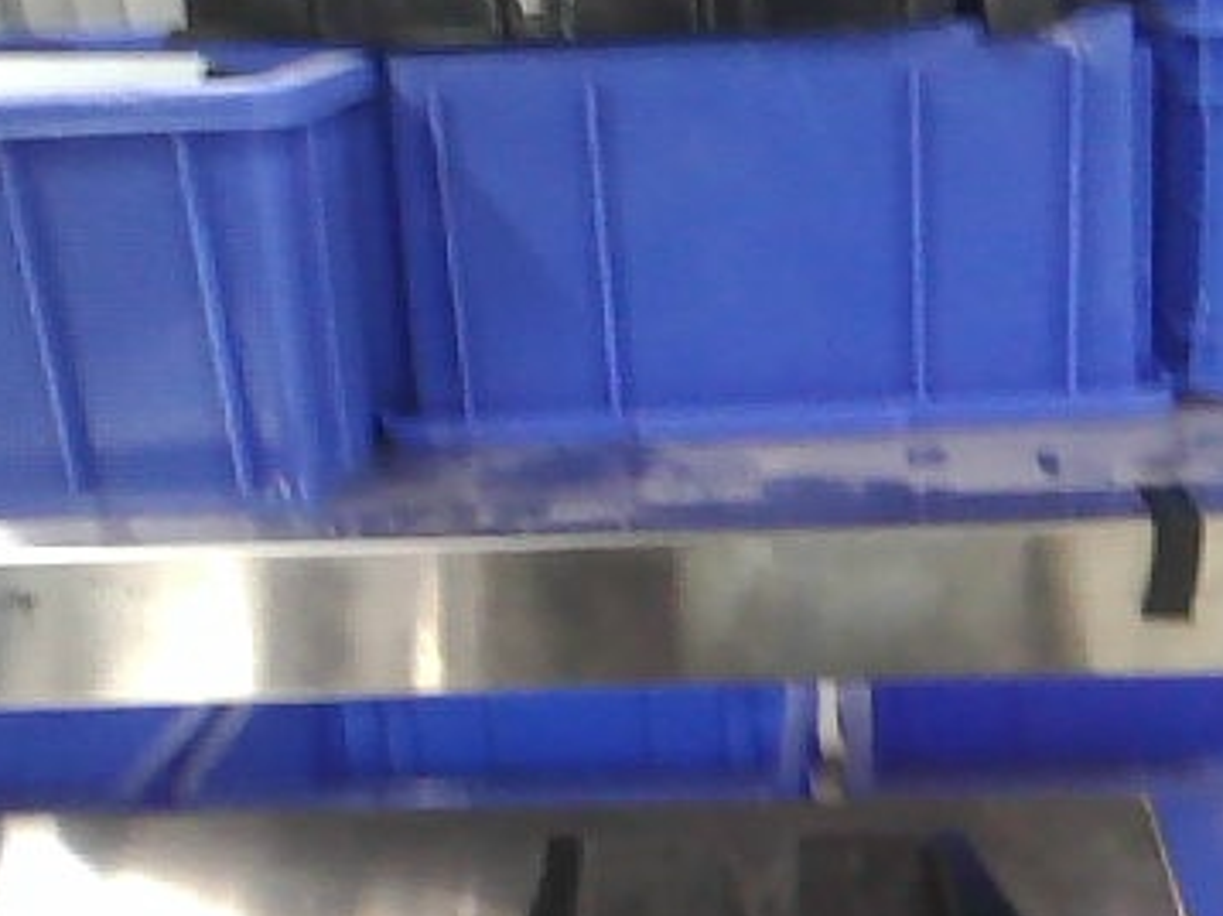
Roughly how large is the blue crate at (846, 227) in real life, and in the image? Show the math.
Real size: about 32.9 cm
Edges: (407, 255), (1147, 209)
Apparent size = sqrt((1147 - 407)^2 + (255 - 209)^2) = 741 px
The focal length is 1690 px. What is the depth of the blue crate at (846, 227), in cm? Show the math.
Distance from the camera = focal length * real size / apparent size = 1690 * 32.9 / 741 = 75.0 cm
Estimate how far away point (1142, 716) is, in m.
1.24
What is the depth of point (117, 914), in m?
0.57
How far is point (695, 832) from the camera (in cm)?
59.2
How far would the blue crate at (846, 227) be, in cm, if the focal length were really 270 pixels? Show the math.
Distance from the camera = focal length * real size / apparent size = 270 * 32.9 / 741 = 12.0 cm
